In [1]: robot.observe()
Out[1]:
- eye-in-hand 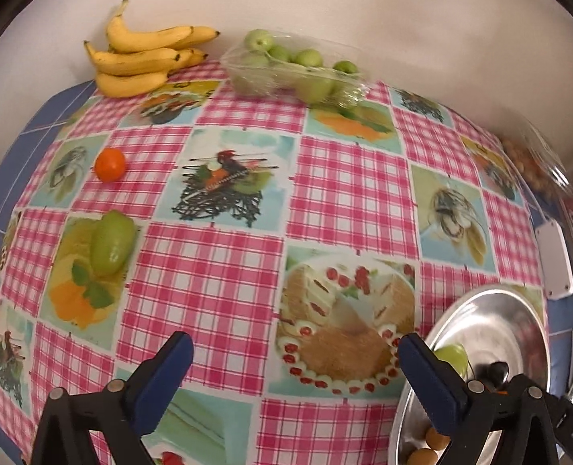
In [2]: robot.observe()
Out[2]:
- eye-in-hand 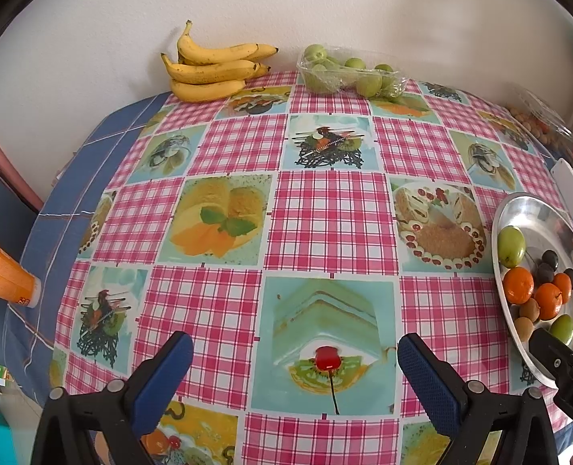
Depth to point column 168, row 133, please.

It's 37.0cm away.

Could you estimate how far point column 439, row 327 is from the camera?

I'd say 17.1cm.

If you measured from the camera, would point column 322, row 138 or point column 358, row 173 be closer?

That's point column 358, row 173.

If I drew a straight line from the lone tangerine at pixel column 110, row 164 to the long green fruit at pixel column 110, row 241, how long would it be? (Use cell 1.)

roughly 9.5cm

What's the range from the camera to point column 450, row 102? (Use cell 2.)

36.1cm, roughly.

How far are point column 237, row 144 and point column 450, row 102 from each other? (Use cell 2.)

The distance is about 41.6cm.

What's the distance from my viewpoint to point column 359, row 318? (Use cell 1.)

About 17.5cm from the camera.

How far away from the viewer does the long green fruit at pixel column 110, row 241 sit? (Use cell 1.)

Looks like 15.8cm.

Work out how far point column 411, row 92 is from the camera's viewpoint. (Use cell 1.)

Somewhere near 34.3cm.

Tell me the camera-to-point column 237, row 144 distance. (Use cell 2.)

About 32.2cm.

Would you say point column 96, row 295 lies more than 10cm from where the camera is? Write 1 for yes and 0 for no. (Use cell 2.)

1

